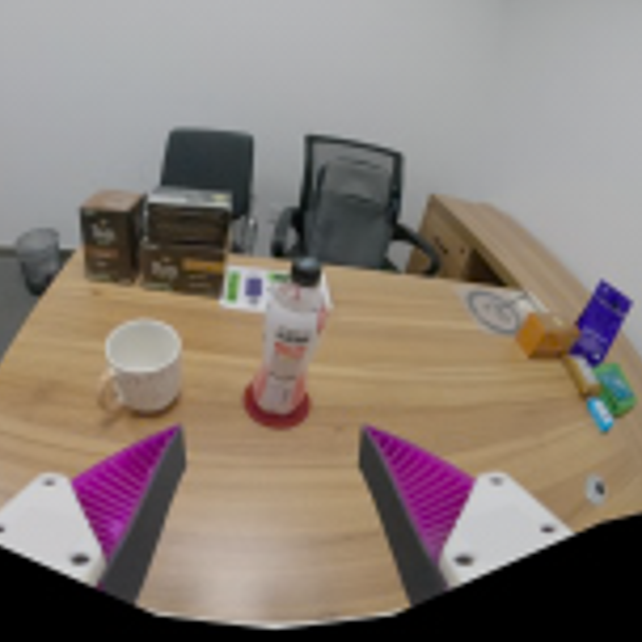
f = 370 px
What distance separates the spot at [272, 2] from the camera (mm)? About 1171 mm from the camera.
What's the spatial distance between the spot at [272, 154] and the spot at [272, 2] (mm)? Looks like 778 mm.
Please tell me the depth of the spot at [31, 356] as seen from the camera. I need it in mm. That's 420 mm.
